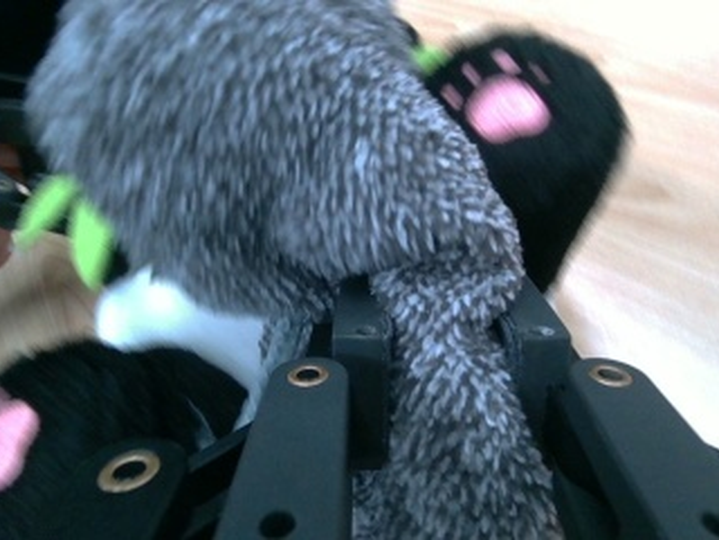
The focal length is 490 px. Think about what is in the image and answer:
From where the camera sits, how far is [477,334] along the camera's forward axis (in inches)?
3.08

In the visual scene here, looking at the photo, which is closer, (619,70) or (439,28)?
(619,70)

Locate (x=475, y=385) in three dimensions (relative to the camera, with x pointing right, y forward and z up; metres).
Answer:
(0.017, 0.071, -0.017)

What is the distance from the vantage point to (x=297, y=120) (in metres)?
0.079

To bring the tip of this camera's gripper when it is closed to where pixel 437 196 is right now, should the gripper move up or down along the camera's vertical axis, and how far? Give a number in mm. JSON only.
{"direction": "up", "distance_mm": 20}

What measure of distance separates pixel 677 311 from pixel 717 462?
5.32 inches

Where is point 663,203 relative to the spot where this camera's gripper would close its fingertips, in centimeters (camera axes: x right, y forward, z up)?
(10.6, 7.6, 3.5)

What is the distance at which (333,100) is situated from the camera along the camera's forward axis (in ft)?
0.259

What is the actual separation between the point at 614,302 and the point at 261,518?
165mm

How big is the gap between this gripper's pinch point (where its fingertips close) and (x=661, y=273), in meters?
0.115

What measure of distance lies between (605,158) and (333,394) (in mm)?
75

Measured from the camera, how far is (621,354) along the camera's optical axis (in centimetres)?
16.5

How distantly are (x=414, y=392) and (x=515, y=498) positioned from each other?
0.020 meters

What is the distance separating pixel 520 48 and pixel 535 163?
0.028 m

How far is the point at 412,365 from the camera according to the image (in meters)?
0.076

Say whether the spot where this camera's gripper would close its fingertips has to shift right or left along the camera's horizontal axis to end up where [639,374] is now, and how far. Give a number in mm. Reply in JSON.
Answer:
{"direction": "right", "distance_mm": 25}

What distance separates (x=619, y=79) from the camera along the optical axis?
0.229 metres

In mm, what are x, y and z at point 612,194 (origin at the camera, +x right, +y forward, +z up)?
(107, 198, 32)

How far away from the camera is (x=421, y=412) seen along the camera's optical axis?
0.072 meters

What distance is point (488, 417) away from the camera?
0.227 ft

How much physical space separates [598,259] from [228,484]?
167 millimetres

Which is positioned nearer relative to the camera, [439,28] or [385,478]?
[385,478]

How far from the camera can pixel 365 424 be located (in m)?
0.074

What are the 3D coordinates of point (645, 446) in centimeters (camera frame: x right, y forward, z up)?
(3.3, 5.4, -2.1)

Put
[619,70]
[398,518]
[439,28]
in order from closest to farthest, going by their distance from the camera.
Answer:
[398,518]
[619,70]
[439,28]

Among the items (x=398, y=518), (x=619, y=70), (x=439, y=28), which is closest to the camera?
(x=398, y=518)

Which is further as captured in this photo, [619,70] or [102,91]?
[619,70]
